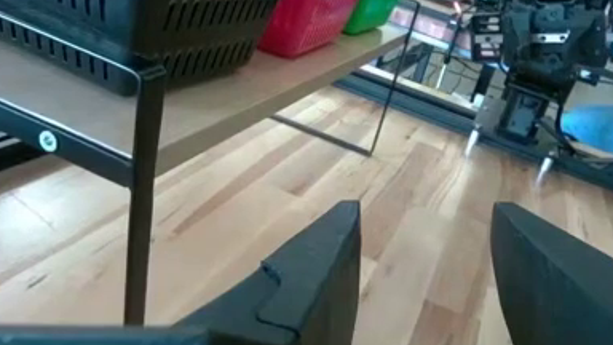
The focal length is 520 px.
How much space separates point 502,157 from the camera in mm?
684

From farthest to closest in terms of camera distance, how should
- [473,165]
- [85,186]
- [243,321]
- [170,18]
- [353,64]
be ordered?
1. [473,165]
2. [85,186]
3. [353,64]
4. [170,18]
5. [243,321]

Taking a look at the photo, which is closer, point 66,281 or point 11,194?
point 66,281

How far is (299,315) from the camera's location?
63 mm

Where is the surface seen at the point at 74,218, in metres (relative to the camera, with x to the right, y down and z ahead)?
(-0.159, 0.031, 0.392)

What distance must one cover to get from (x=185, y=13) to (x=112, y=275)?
0.20 m

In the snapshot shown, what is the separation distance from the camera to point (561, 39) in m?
0.54

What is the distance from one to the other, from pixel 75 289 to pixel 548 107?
0.63 meters

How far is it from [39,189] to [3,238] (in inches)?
2.36

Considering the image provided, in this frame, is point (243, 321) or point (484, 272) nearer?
point (243, 321)

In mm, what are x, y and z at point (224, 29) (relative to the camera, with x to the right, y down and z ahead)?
(-37, -67, 245)

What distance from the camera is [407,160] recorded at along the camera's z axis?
0.60 meters

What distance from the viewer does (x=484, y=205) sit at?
0.54m

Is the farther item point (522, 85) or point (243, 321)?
point (522, 85)

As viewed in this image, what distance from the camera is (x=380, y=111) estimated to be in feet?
2.43

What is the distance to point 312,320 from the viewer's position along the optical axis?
6.3cm

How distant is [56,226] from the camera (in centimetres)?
38.0

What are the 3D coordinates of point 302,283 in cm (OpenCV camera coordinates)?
(0.0, 1.5, 7.1)

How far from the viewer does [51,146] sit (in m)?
0.20

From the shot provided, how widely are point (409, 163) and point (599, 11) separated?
0.27m

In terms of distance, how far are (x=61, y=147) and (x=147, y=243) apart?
4.5cm

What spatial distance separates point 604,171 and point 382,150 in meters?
0.34

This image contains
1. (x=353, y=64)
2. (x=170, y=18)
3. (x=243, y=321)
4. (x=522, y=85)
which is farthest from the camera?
(x=522, y=85)
